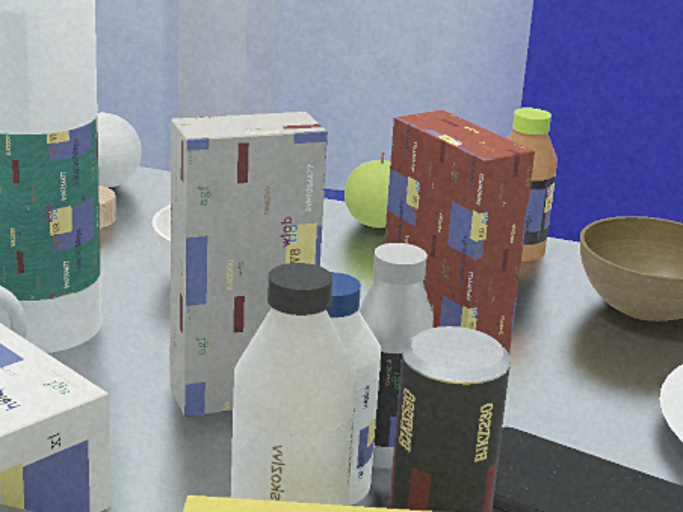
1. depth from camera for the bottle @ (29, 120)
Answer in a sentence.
Seen from the camera, the bottle @ (29, 120) lies at a depth of 0.787 meters.
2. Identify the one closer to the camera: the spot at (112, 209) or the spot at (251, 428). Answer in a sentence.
Of the spot at (112, 209) and the spot at (251, 428), nearest the camera position is the spot at (251, 428).
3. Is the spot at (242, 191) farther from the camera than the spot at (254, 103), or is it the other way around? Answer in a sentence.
Between the spot at (242, 191) and the spot at (254, 103), the more distant from the lens is the spot at (254, 103).
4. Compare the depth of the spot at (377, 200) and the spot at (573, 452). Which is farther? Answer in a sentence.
Of the spot at (377, 200) and the spot at (573, 452), the more remote from the camera is the spot at (377, 200).
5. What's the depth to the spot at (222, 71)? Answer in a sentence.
The distance from the camera to the spot at (222, 71) comes out to 2.444 meters.
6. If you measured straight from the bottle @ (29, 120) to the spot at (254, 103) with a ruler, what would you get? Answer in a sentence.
From the bottle @ (29, 120) to the spot at (254, 103) it is 1.736 meters.
